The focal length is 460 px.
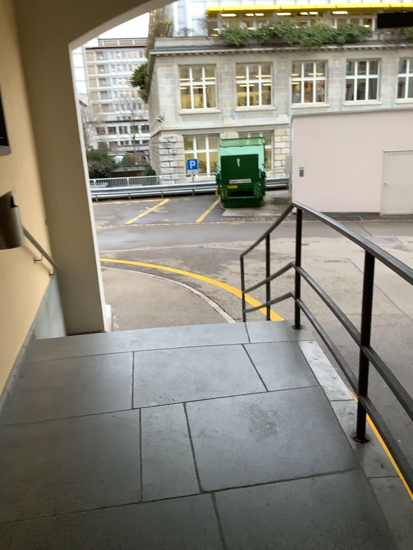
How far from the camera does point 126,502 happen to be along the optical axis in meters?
1.83

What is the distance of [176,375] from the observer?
2.82 metres

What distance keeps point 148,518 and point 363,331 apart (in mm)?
1155

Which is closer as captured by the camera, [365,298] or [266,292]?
[365,298]

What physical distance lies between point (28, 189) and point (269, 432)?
283 centimetres

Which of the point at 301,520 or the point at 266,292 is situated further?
the point at 266,292

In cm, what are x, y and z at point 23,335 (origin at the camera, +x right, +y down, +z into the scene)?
(-112, 41, 283)

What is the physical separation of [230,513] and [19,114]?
127 inches

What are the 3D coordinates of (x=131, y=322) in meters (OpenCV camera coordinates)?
(-0.64, 0.46, 3.94)

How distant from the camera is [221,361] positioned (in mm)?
2994

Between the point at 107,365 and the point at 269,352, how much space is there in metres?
1.08

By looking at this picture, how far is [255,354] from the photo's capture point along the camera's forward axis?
3.06 metres

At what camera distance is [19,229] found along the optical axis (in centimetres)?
277

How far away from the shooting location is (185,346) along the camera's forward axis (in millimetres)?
3219

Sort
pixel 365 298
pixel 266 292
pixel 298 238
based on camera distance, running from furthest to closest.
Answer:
pixel 266 292 > pixel 298 238 > pixel 365 298

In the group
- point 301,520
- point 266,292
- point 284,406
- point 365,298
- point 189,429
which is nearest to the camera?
point 301,520

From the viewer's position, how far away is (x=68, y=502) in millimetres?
1851

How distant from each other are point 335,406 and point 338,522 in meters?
0.76

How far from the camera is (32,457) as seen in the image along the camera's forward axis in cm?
213

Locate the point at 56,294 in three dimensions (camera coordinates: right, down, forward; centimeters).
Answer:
(-140, 24, 428)

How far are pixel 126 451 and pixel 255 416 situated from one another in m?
0.67

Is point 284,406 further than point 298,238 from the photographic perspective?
No

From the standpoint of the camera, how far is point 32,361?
311cm
